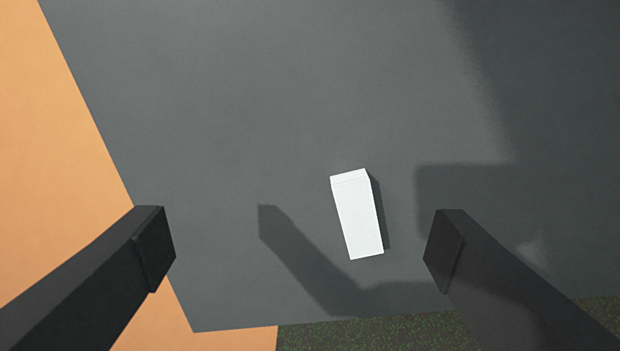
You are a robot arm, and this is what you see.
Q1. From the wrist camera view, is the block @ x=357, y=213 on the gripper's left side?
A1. Nope

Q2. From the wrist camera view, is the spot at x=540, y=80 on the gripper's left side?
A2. Nope

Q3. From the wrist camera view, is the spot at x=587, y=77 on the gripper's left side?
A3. Nope

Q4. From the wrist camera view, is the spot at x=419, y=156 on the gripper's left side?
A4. Nope

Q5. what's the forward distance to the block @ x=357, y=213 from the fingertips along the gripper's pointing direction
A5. About 1.5 inches

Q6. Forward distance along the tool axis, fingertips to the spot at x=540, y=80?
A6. About 2.0 inches

